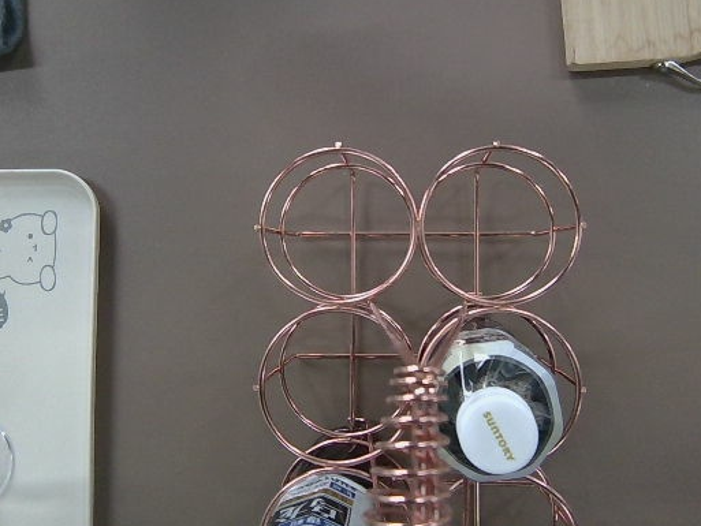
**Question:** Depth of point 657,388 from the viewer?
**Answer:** 0.448 meters

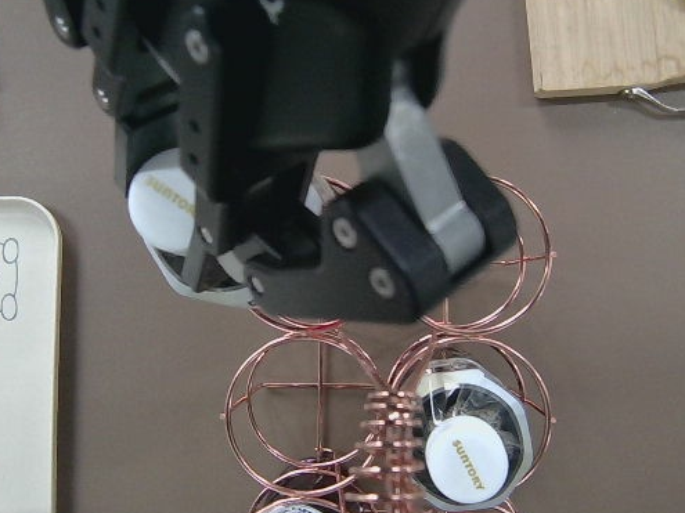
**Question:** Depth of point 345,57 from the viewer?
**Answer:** 0.101 meters

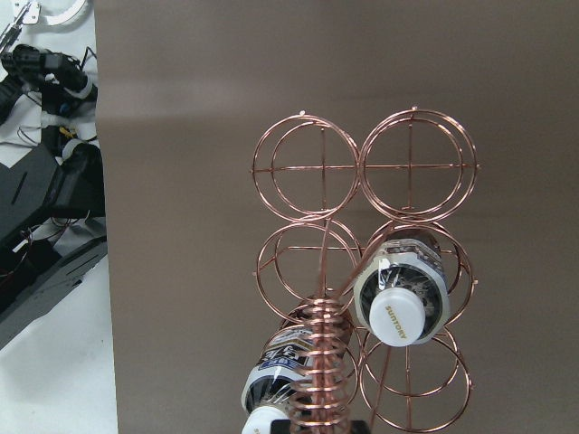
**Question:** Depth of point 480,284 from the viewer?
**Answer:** 0.526 meters

